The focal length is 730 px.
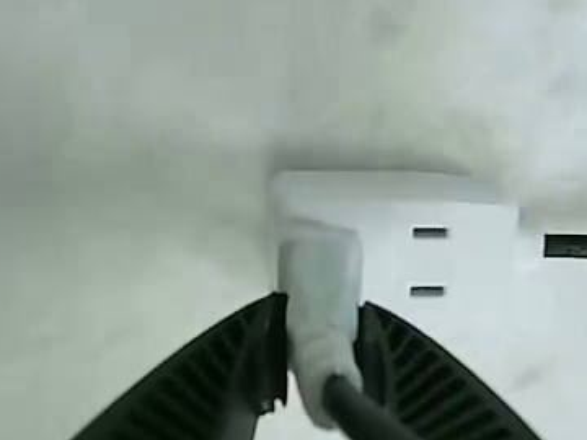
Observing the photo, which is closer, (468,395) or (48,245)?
(468,395)

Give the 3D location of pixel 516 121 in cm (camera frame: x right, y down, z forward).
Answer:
(4.7, -2.1, 15.4)

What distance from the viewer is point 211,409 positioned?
104 millimetres

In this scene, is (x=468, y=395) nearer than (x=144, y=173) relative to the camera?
Yes

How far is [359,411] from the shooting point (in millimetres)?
93

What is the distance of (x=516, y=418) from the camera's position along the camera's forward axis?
9.7 centimetres

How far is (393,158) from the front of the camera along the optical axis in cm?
15.5

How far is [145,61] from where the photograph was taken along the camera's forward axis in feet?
0.499

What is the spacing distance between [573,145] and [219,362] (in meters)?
0.090

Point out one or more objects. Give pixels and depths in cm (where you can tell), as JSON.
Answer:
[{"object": "black cord", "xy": [318, 269]}, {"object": "white plastic outlet block", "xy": [457, 206], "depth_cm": 14.1}]

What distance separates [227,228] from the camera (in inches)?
6.23

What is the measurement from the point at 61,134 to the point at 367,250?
67 mm

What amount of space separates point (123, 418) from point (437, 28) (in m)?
0.098

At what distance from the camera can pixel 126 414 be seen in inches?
4.01

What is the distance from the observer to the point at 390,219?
142 millimetres

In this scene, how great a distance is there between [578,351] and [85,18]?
0.418 ft

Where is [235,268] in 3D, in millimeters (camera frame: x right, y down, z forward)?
(-12, 10, 160)

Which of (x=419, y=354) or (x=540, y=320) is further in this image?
(x=540, y=320)
